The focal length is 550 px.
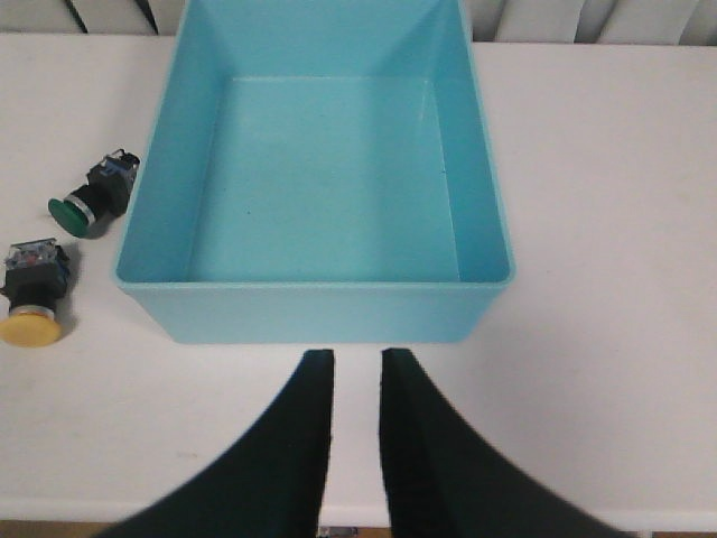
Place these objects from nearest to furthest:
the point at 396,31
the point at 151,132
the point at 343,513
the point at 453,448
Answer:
1. the point at 453,448
2. the point at 343,513
3. the point at 151,132
4. the point at 396,31

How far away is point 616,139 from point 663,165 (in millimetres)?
48

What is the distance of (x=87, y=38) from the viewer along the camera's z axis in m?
0.591

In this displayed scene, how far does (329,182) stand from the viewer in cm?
48.7

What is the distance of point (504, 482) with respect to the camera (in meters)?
0.068

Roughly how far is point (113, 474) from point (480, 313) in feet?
0.844

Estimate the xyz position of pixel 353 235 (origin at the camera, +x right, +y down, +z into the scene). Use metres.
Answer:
(-0.001, -0.016, 0.455)

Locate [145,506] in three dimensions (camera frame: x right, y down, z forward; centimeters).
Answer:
(-13.2, 15.7, 34.9)

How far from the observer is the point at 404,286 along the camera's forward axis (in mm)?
321

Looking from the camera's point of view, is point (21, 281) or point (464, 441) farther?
point (21, 281)

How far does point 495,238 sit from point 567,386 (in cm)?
12.9

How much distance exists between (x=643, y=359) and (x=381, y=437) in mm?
364

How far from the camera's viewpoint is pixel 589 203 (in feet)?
1.595

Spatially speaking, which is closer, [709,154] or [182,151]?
[182,151]

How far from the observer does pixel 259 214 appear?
1.530ft

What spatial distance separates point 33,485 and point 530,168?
0.455 meters

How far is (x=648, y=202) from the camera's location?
48.9 cm

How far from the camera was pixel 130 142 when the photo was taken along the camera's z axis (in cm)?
51.5

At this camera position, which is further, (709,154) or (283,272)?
(709,154)

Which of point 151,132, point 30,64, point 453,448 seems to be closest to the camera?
point 453,448

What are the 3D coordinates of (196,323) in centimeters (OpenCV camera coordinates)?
(-10.5, 4.5, 36.8)

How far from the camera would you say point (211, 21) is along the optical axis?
1.646ft

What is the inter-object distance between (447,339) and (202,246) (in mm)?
208
